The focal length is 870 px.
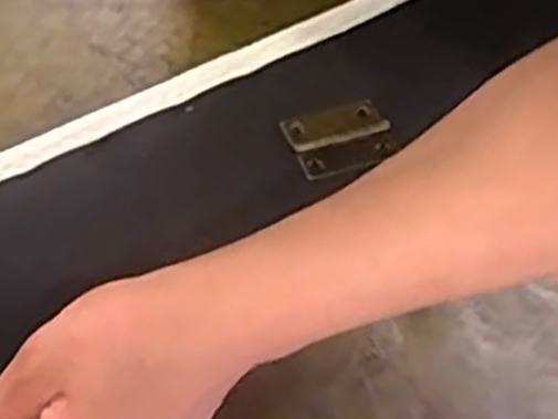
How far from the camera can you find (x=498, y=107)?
351 mm

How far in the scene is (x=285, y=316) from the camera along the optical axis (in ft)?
1.096

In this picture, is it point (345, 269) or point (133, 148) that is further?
point (133, 148)

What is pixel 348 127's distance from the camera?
0.456 metres

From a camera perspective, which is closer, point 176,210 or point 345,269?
point 345,269

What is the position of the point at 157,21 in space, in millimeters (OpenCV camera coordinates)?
(-73, -112, 517)

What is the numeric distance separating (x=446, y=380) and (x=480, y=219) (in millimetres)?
139

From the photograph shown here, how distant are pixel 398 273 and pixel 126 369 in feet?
0.349

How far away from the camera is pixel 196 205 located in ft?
1.381

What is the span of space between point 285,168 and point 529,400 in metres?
0.160

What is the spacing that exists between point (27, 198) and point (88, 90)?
0.103 m

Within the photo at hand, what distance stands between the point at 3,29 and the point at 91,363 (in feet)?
0.855

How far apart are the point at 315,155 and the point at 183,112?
0.224 ft

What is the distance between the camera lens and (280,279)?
324mm

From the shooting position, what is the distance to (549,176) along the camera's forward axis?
0.337m

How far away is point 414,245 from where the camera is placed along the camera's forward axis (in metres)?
0.332

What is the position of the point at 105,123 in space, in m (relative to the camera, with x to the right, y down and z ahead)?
(-0.087, -0.043, 0.426)

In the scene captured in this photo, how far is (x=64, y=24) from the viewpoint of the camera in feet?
1.655

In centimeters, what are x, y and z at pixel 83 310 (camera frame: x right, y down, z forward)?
(-7.6, 3.9, 33.0)

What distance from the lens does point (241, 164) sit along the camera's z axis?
1.427ft
